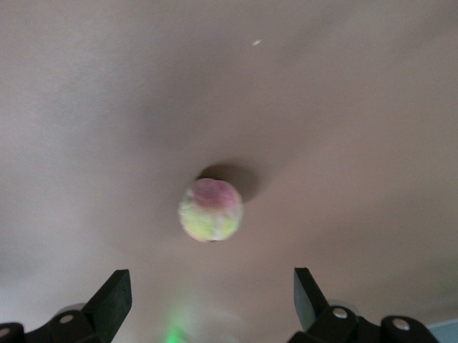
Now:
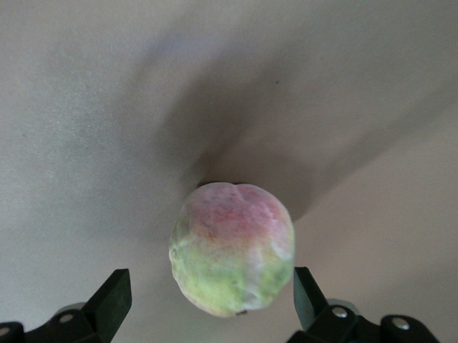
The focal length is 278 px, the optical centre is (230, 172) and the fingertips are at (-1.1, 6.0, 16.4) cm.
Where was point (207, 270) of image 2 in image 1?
[197, 219]
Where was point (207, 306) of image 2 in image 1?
[195, 236]
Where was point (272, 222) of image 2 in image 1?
[229, 201]
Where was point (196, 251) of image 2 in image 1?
[193, 210]
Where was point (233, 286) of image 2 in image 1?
[208, 228]
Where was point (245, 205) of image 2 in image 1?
[217, 192]
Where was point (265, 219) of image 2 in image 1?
[226, 199]
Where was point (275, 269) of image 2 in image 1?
[228, 222]
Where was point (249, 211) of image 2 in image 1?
[219, 195]
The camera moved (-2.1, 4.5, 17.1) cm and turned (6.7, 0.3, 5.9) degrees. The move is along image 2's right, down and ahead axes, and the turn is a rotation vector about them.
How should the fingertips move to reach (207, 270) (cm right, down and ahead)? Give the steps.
Same point in image 1: (197, 219)
Lens distortion: small, but the parallax is too slight for a reliable depth
Estimated depth ≈ 16.0 cm
Right of the camera = (x - centre x) · depth / focal length = (207 - 230) · 16.0 / 278 = -1.3 cm
Down from the camera = (y - centre y) · depth / focal length = (270 - 172) · 16.0 / 278 = 5.6 cm
Offset = (right, down, depth) - fingertips = (-1.3, 5.6, 16.0) - (-1.1, 6.0, 16.4) = (-0.2, -0.4, -0.4) cm
Between the fingers? yes
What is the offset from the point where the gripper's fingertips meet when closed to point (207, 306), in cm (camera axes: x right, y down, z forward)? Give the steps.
Same point in image 1: (195, 236)
Lens distortion: small
Without the rotation = (195, 236) rotated by (-6.7, -0.3, -5.9) degrees = (201, 275)
Disparity in y = 275 - 306 = -31 px
Pixels from centre = 275 - 172 = 103 px
Depth = (focal length · move down - pixels from centre · move ahead) / disparity = (278 · 4.5 - 103 · 17.1) / (-31) = (1251 - 1761.3) / (-31) = -510.3 / (-31) = 16.5 cm
Right of the camera = (x - centre x) · depth / focal length = (207 - 230) · 16.5 / 278 = -1.4 cm
Down from the camera = (y - centre y) · depth / focal length = (306 - 172) · 16.5 / 278 = 8.0 cm
Offset = (right, down, depth) - fingertips = (-1.4, 8.0, 16.5) - (-1.1, 6.0, 16.4) = (-0.3, 2.0, 0.1) cm
Between the fingers? no
